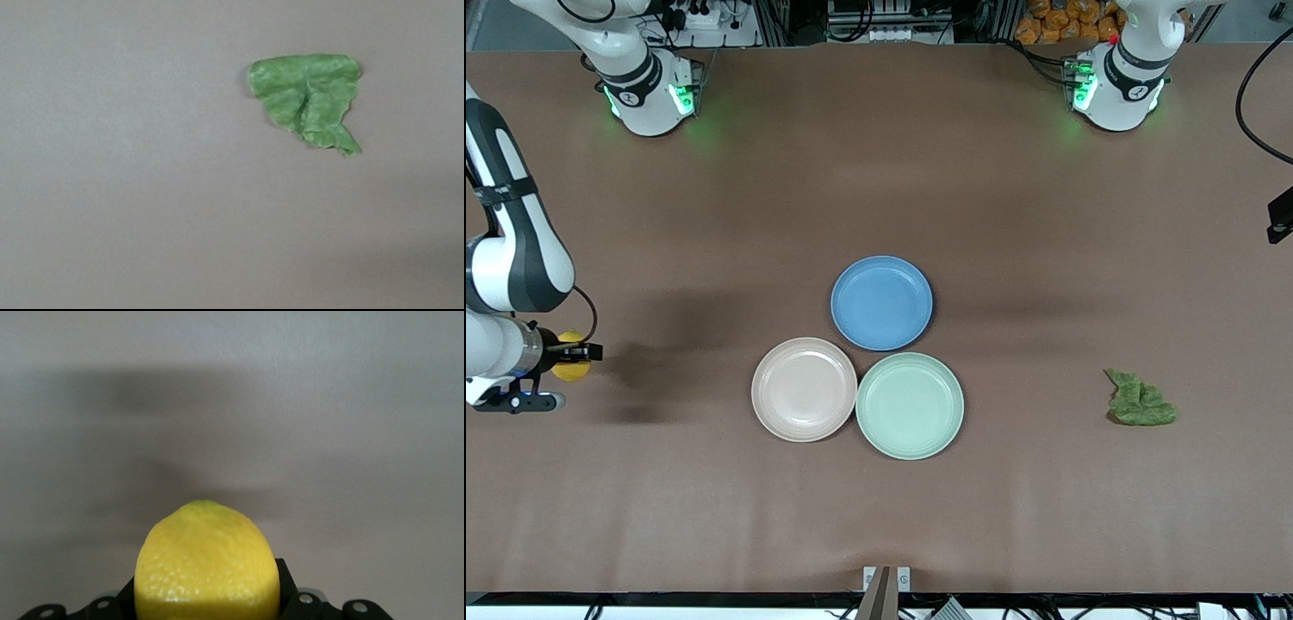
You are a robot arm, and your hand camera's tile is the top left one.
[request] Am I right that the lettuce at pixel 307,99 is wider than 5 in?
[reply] no
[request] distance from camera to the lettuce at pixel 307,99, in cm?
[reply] 57 cm
